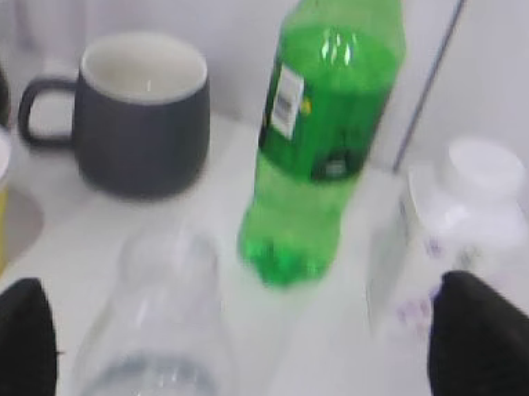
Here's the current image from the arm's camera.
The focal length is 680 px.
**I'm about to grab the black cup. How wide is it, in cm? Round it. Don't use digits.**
Twelve centimetres

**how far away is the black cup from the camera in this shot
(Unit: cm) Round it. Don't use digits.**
Forty centimetres

